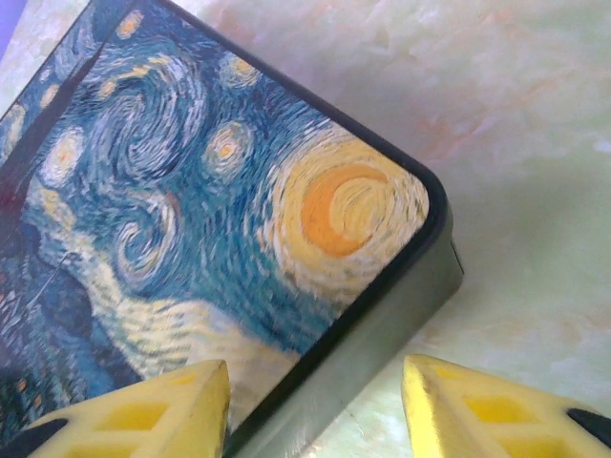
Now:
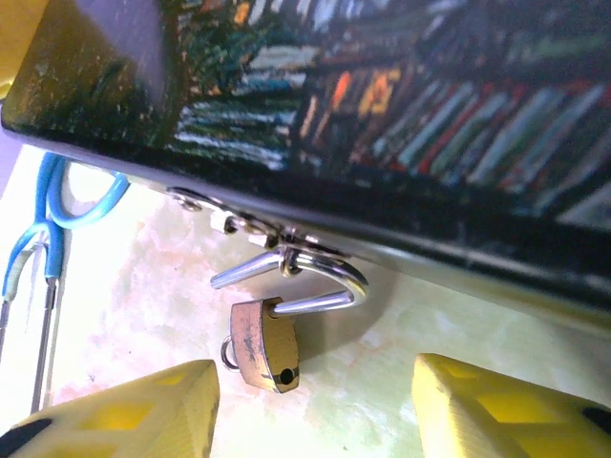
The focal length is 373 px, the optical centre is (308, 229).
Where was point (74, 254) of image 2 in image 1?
out of view
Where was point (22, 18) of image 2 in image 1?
out of view
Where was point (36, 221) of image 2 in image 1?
out of view
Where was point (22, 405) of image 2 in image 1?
out of view
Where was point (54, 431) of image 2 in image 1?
on the gripper
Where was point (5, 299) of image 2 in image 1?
out of view
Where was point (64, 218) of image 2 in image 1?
out of view
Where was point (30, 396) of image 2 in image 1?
out of view
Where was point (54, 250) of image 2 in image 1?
out of view
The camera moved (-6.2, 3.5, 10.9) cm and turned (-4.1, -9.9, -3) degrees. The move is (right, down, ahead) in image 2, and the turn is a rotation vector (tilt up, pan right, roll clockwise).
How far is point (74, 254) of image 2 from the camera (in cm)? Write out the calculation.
Match in image 1: out of view, so can't triangulate
Estimated depth: about 26.0 cm
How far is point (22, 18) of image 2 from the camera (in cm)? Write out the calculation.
Match in image 1: out of view, so can't triangulate
Estimated depth: about 13.2 cm
